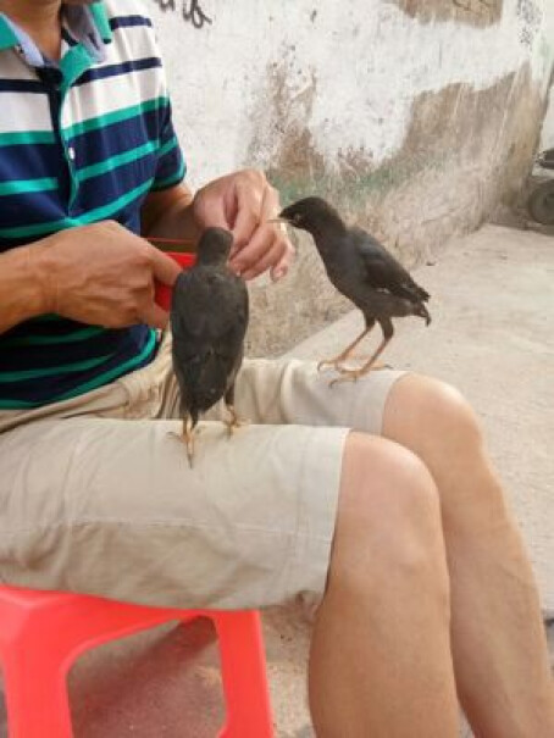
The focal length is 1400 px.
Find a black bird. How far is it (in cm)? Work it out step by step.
Position in the image: (208, 333)
Edges: (190, 465), (215, 228)
Size in pixels = sqrt((215 - 190)**2 + (465 - 228)**2) = 238 px
Real size ~ 21.0 cm
Depth = focal length * real size / size in pixels = 1400 * 21.0 / 238 = 123.5 cm
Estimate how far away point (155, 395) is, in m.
1.464
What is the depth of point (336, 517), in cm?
119.3
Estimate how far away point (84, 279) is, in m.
1.245
